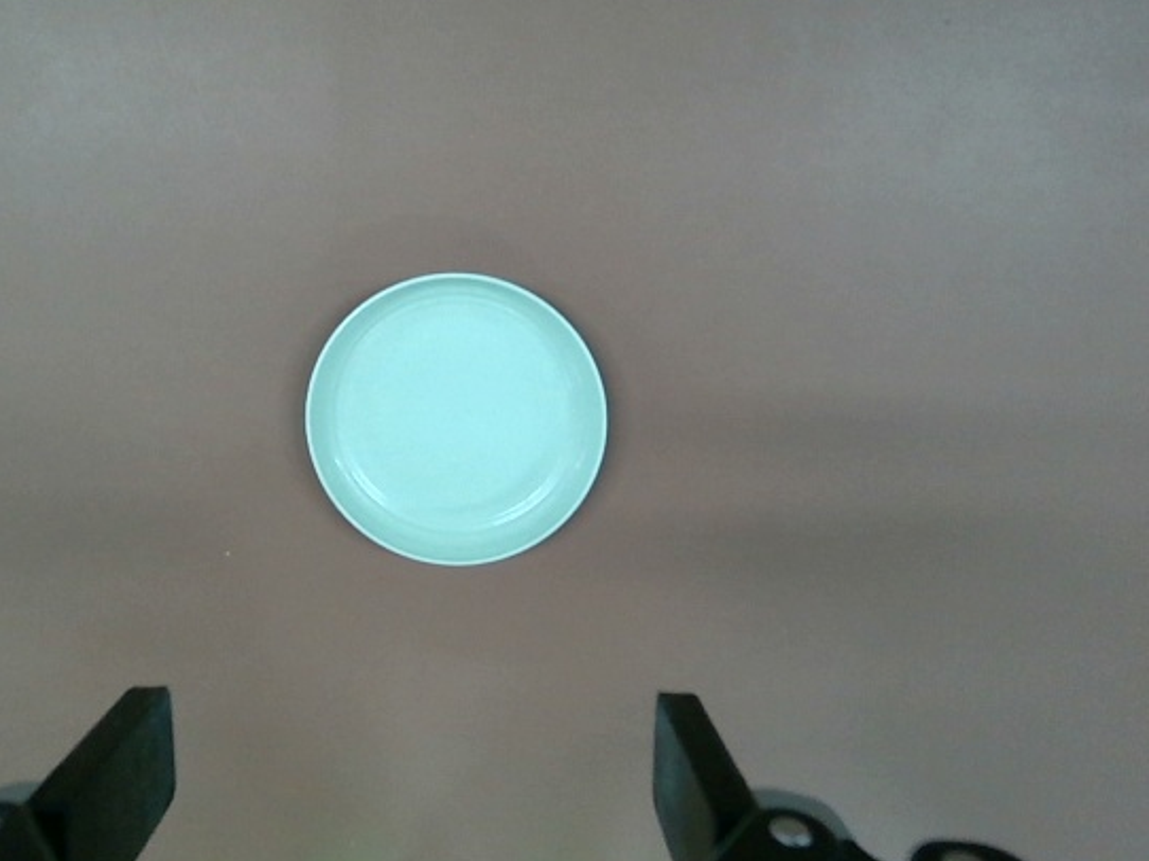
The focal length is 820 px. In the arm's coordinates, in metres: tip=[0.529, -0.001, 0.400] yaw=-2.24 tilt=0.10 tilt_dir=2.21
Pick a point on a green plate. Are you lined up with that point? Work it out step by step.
Green plate: at (454, 399)
Going straight down, the gripper lands at: (469, 376)
Offset right in the image ≈ -0.010 m
Offset up in the image ≈ -0.017 m
Image right, in the arm's axes = (cos(yaw), sin(yaw)) = (cos(-2.24), sin(-2.24)) = (-0.620, -0.784)
Image up, in the arm's axes = (-sin(yaw), cos(yaw)) = (0.784, -0.620)
Move = offset right · image right + offset up · image up = -0.010 · (-0.620, -0.784) + (-0.017) · (0.784, -0.620) = (-0.007, 0.018) m
Goal = tip + move = (0.529, -0.001) + (-0.007, 0.018) = (0.522, 0.017) m
Length of the move = √((-0.007)² + 0.018²) = 0.019 m
Lined up (within 0.02 m)? 0.019 < 0.02, so yes
